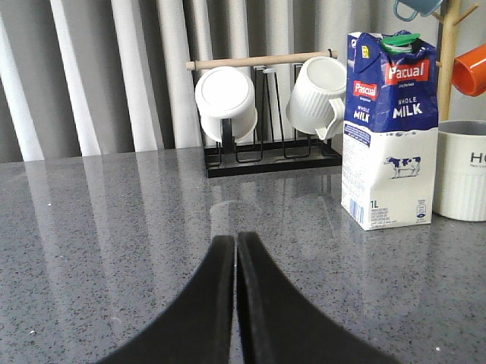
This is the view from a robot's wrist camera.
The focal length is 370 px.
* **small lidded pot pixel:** Not in the image
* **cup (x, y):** x=462, y=171
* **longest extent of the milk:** 19.4 centimetres
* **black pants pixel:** Not found
